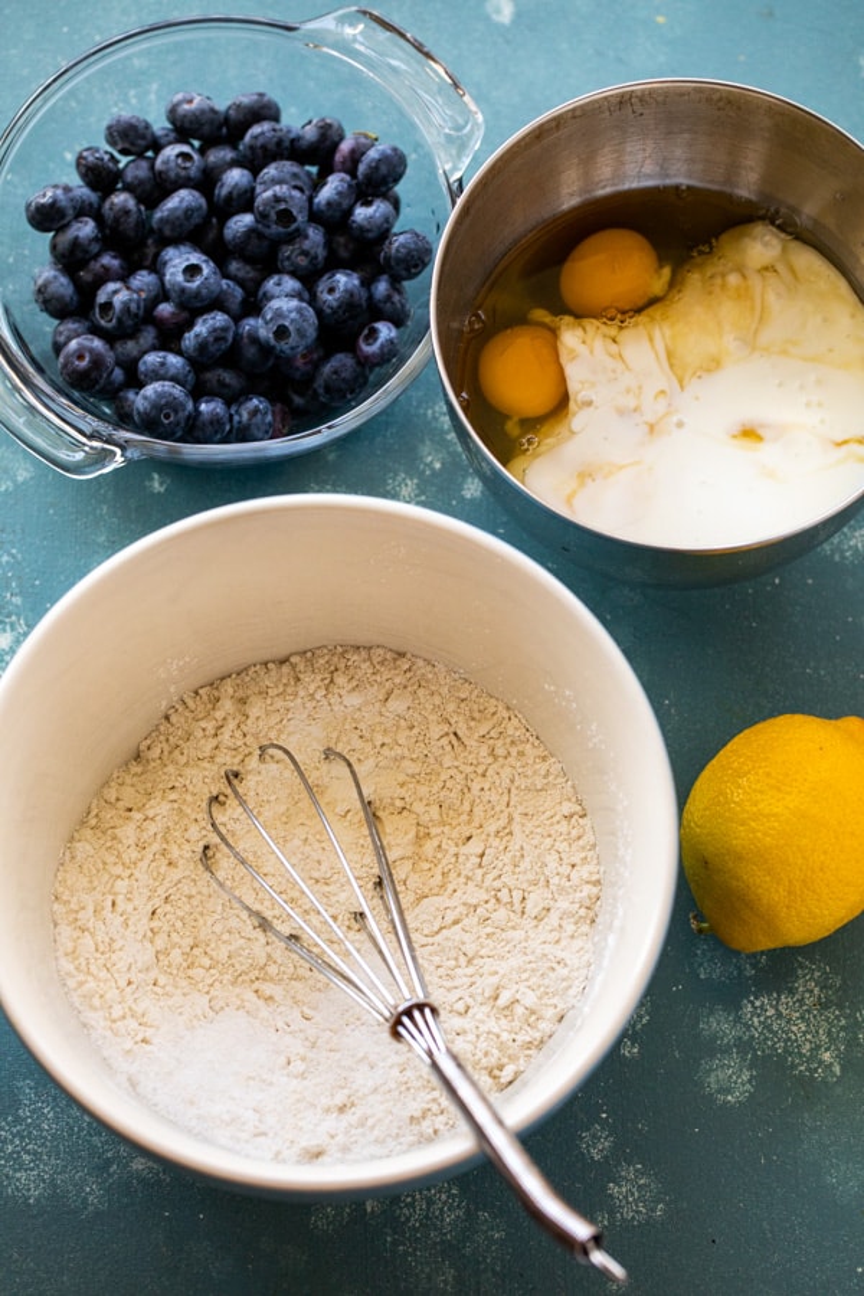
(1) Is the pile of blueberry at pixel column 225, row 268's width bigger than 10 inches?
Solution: No.
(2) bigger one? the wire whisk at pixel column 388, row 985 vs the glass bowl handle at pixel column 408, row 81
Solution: The wire whisk.
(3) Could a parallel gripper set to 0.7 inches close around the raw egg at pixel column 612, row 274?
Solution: No.
